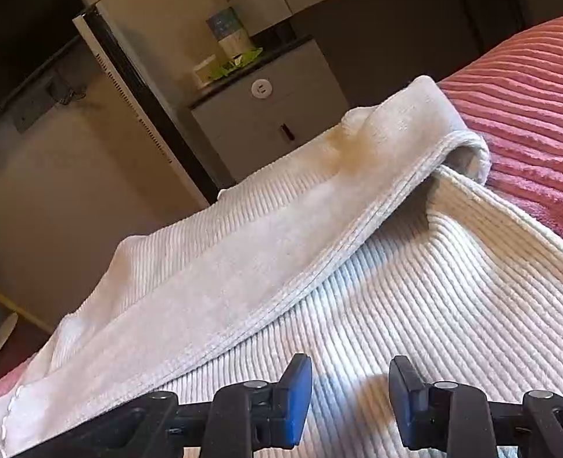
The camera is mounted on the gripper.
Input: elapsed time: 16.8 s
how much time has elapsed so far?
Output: 16.8 seconds have elapsed.
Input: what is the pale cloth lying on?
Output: a red ribbed or striped surface
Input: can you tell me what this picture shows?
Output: a dark two-fingered gripper is in front of a partly folded cream ribbed cloth lying on a red striped surface, with cabinet-like furniture behind it.
Input: closest to cam between the cream ribbed garment at pixel <429, 290> and the spot at pixel <272, 115>?
Output: the cream ribbed garment
Input: Compute the norm of the vector from point <362, 99> to point <527, 158>.
Output: 59.3 inches
Input: Based on this photo, what's the distance between the spot at pixel <272, 115> and the cream ribbed garment at pixel <429, 290>?
Output: 42.0 inches
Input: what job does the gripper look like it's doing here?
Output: probably folding or handling fabric
